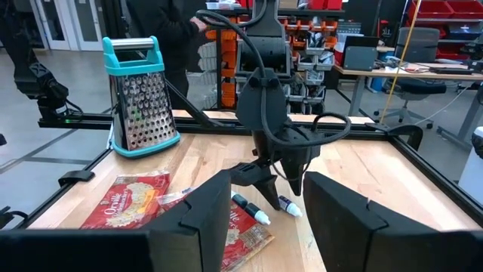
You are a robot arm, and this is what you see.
The teal grater seen at (x=145, y=133) measures 123 mm across.
The actual distance between the white cap seen at (x=262, y=219) and the marker seen at (x=289, y=207) is close to 60 mm.
The longest measurement of the teal grater seen at (x=145, y=133) is around 256 mm.
Measured from the camera, the marker seen at (x=289, y=207) is 417 mm away.
